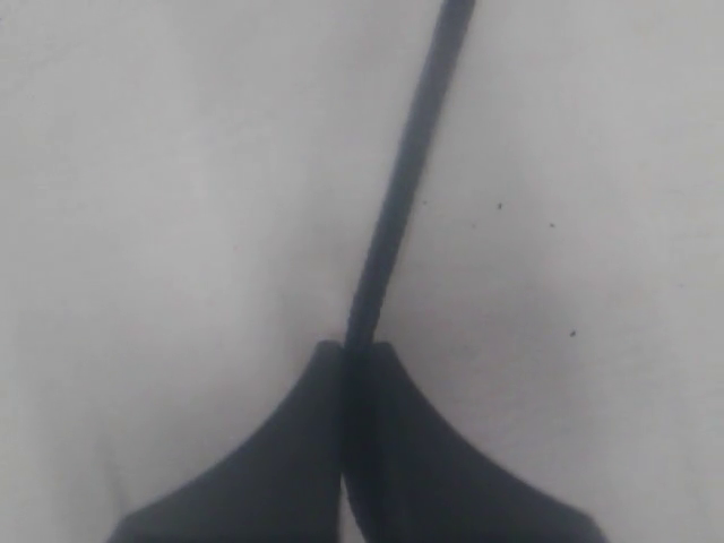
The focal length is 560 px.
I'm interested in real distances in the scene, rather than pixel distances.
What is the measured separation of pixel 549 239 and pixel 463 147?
0.097 feet

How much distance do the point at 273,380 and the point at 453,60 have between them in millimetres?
89

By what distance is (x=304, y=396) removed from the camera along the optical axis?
9.1cm

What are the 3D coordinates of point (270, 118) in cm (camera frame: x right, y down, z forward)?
(-2.2, -3.1, 13.7)

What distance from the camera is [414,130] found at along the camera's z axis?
0.134 meters

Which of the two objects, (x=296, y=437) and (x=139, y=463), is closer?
(x=296, y=437)

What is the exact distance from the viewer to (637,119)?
0.426ft

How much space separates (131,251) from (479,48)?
9.8cm

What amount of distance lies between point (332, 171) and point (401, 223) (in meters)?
0.021

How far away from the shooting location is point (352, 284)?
136 millimetres

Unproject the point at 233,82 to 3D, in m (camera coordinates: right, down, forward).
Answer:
(-0.031, -0.040, 0.137)

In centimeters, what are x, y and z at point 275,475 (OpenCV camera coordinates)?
(-1.0, 2.7, 6.7)

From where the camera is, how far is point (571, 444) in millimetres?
132

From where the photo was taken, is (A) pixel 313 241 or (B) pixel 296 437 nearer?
(B) pixel 296 437

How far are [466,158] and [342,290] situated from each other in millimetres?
44

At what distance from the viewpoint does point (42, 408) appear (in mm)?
141

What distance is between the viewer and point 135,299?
140 mm

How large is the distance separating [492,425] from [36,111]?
136mm

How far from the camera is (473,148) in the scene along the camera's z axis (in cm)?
13.3

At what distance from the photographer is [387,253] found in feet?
0.443
